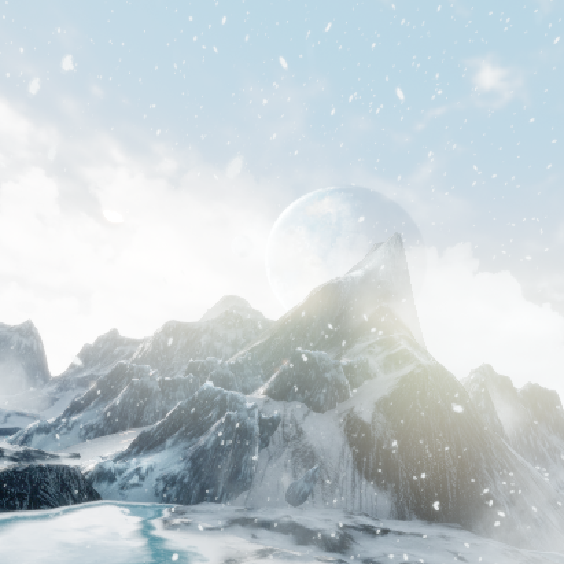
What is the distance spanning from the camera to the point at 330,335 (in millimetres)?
48640

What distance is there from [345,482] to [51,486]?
13766 mm

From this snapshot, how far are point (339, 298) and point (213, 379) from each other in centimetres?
1933

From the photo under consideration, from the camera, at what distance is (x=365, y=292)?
5338cm

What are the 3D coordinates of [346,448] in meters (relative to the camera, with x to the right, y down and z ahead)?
(4.05, 10.35, 25.87)

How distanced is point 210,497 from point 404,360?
69.0 ft

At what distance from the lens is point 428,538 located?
58.5 ft

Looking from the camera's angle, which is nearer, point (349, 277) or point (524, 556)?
point (524, 556)

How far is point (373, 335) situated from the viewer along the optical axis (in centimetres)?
4336

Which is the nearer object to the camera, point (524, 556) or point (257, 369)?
point (524, 556)

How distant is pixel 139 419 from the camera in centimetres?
3481

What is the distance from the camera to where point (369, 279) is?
55.9 meters

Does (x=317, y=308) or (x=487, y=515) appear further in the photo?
(x=317, y=308)

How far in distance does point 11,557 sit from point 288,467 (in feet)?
49.4

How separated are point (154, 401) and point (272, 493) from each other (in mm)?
16989

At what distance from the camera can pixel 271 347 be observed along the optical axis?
4914 centimetres

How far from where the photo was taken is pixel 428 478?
79.5 feet

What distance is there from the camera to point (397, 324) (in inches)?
1808

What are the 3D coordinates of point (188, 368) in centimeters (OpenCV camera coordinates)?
(-875, 891, 4425)

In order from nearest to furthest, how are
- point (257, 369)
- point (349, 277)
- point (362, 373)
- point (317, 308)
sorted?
1. point (362, 373)
2. point (257, 369)
3. point (317, 308)
4. point (349, 277)

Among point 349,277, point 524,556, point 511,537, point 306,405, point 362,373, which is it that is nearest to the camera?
point 524,556

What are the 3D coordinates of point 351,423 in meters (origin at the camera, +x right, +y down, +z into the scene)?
(4.68, 9.44, 27.67)

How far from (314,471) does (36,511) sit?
13.1 m
